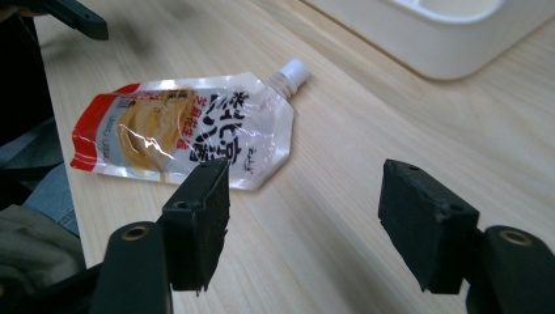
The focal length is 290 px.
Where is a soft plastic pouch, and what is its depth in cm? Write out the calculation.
Pixel: (160, 126)
Edge pixels: (75, 155), (292, 121)
Size in the image = sqrt((292 - 75)^2 + (155 - 121)^2) = 220 px
True size ≈ 15.8 cm
Distance from the camera = focal length * true size / size in the image = 290 * 15.8 / 220 = 20.8 cm
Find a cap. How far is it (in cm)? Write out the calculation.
Pixel: (293, 71)
Edge pixels: (288, 64), (303, 81)
Size in the image = sqrt((303 - 288)^2 + (81 - 64)^2) = 23 px
True size ≈ 1.5 cm
Distance from the camera = focal length * true size / size in the image = 290 * 1.5 / 23 = 18.9 cm
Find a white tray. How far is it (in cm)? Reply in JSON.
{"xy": [444, 35], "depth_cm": 14.1}
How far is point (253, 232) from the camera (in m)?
0.16
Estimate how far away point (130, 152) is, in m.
0.20
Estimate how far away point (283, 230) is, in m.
0.16
